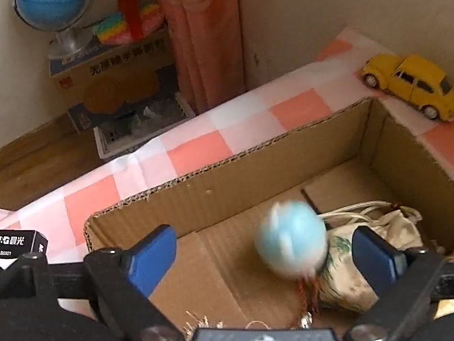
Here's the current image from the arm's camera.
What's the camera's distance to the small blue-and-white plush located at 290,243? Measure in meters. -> Approximately 0.207 meters.
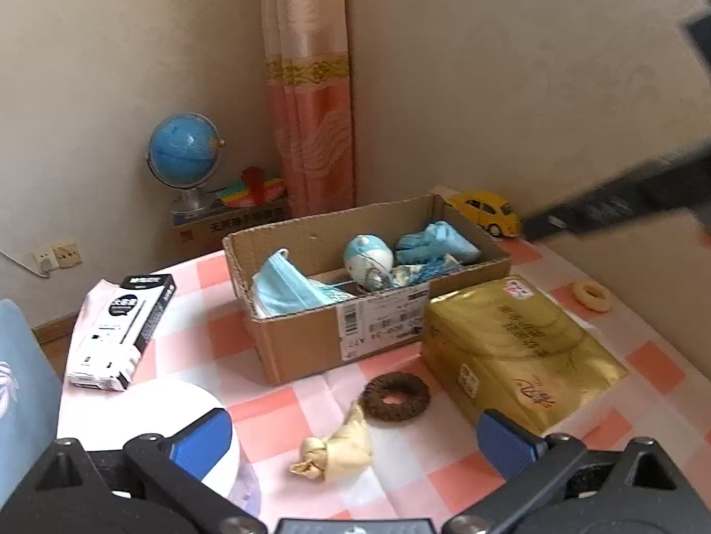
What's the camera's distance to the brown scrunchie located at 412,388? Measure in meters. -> Approximately 0.284 meters.
